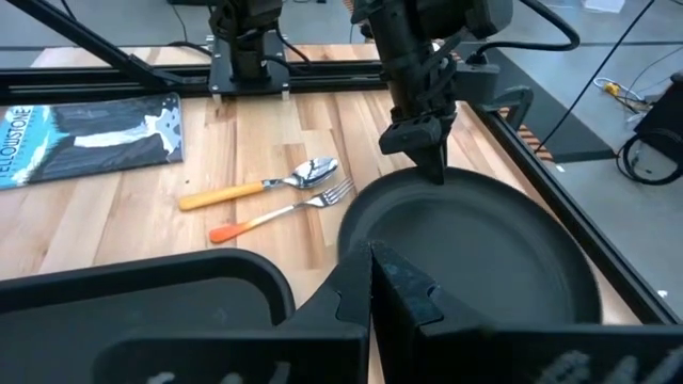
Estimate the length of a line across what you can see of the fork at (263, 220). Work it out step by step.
Actual size ≈ 17.6 cm
Opposite edges: (210, 241), (352, 187)
Size in pixels = √((352 - 210)² + (241 - 187)²) = 152 px
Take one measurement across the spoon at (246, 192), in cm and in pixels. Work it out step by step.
Actual size ≈ 18.3 cm
Opposite edges: (182, 211), (336, 166)
Size in pixels = √((336 - 182)² + (211 - 166)²) = 160 px
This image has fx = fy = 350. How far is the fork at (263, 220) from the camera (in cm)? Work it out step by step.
Distance = focal length · actual size / size in pixels = 350 · 17.6 / 152 = 40.5 cm
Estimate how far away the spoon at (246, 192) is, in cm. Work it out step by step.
Distance = focal length · actual size / size in pixels = 350 · 18.3 / 160 = 40.0 cm
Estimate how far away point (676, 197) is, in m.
1.707
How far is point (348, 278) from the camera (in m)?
0.076
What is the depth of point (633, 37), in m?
3.044
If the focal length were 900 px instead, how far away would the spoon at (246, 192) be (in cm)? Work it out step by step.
Distance = focal length · actual size / size in pixels = 900 · 18.3 / 160 = 102.9 cm
